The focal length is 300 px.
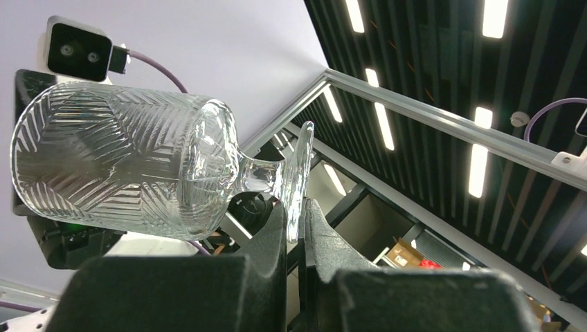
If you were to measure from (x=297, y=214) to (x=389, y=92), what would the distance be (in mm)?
678

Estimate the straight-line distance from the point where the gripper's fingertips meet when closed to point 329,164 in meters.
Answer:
4.472

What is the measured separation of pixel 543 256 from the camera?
2779 millimetres

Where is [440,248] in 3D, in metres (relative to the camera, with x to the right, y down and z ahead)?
(1.656, 0.963, 3.463)

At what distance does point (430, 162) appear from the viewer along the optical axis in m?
2.970

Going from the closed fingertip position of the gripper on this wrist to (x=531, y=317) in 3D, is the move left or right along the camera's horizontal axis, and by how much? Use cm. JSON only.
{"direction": "right", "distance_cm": 2.4}

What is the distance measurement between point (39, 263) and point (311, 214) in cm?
82.8

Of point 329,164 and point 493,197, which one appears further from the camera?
point 329,164

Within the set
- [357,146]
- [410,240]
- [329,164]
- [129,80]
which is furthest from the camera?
[329,164]

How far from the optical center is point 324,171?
15.178 feet

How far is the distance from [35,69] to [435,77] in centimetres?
218.5

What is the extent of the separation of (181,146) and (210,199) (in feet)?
0.084

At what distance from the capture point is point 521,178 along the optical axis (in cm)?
233.7

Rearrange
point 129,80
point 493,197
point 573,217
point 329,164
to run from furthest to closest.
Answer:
point 329,164 → point 493,197 → point 573,217 → point 129,80

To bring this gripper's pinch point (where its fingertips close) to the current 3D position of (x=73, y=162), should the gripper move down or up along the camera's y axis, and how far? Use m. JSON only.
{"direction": "up", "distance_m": 0.021}

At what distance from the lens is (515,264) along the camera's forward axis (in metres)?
3.206

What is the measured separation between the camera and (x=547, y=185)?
7.213 ft

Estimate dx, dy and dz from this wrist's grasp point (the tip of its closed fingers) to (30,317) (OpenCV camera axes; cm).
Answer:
(-37.7, 19.4, 26.7)

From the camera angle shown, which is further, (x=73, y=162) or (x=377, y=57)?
(x=377, y=57)

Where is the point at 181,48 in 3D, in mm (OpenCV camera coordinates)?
(-245, -248, 625)

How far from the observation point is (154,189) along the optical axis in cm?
12.5

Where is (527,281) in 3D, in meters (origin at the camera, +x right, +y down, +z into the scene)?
(2.388, 1.210, 3.085)

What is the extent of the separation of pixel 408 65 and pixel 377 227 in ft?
7.692

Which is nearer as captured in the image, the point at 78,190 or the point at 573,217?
the point at 78,190

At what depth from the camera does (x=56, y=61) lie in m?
0.242

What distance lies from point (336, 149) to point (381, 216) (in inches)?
46.70

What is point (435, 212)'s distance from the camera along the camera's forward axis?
3.619 m
